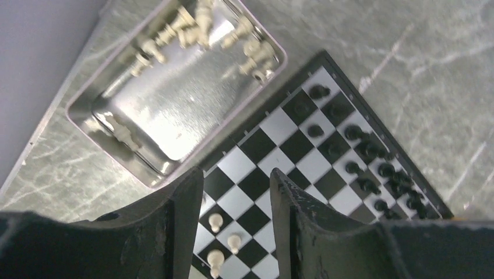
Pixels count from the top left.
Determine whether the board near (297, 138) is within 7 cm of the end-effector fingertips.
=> No
